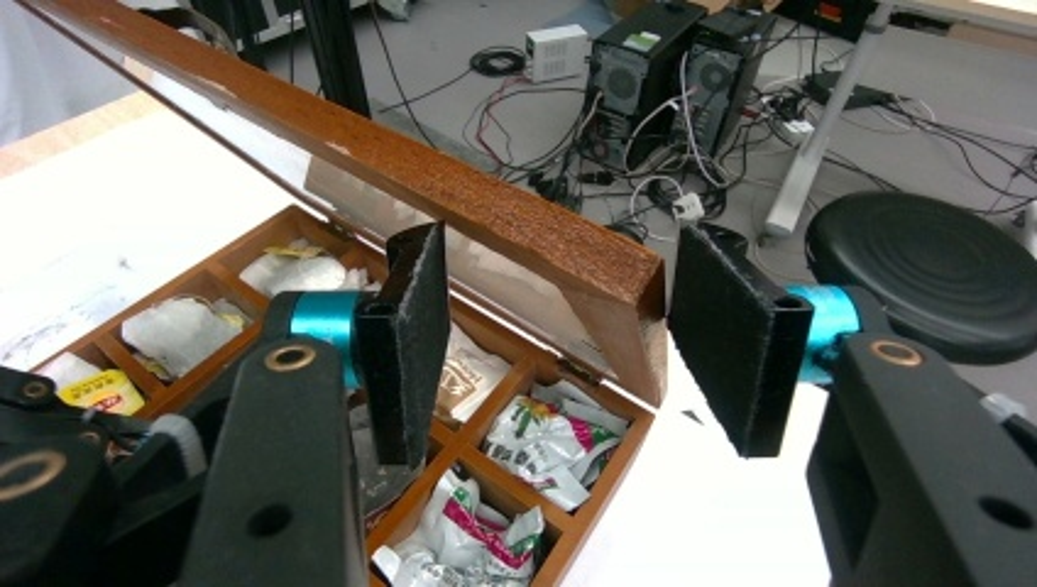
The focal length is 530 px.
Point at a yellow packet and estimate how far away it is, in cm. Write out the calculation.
Position in the image: (106, 392)
Opposite edges: (70, 384), (140, 396)
Span in pixels = √((140 - 70)² + (396 - 384)²) = 71 px
Real span ≈ 3.4 cm
Depth = focal length × real span / span in pixels = 530 × 3.4 / 71 = 25.4 cm
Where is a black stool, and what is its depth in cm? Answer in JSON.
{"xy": [901, 245], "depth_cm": 74.2}
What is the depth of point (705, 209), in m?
1.461
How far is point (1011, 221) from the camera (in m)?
1.449
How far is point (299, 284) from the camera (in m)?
0.294
